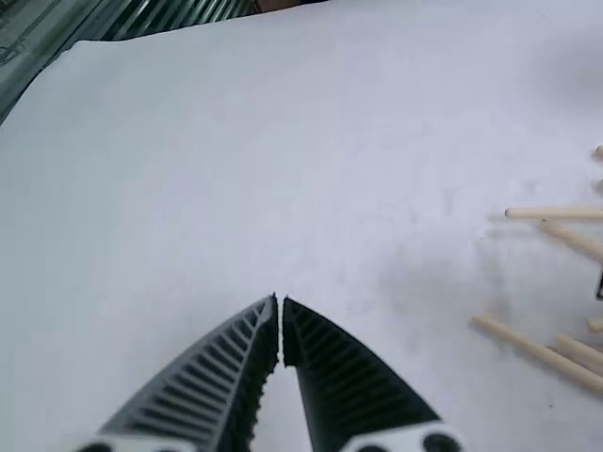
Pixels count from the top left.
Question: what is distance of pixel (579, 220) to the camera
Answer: 21.1 centimetres

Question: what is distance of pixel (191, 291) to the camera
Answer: 25.4 centimetres

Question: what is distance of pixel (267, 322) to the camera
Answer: 11.9 centimetres

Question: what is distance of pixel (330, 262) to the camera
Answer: 23.8 centimetres

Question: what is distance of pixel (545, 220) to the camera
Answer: 21.6 centimetres

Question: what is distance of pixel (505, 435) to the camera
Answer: 17.2 centimetres

